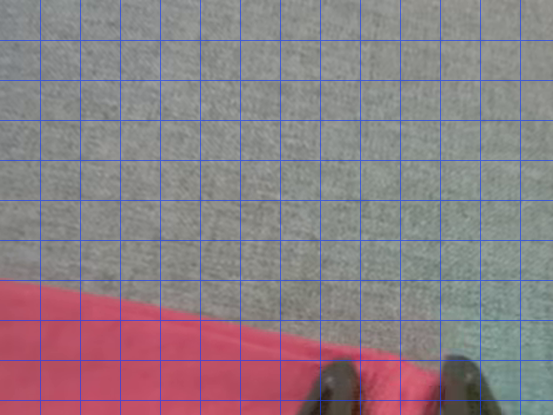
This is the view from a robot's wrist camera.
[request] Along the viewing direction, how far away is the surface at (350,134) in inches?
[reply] 5.4 inches
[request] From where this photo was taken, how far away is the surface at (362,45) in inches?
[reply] 6.0 inches
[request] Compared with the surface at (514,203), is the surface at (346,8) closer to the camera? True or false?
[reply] False
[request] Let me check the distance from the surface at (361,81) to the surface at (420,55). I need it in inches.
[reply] 0.7 inches
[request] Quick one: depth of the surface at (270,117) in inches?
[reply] 5.4 inches
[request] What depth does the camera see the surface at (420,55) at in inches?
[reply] 5.9 inches
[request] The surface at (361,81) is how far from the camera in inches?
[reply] 5.7 inches
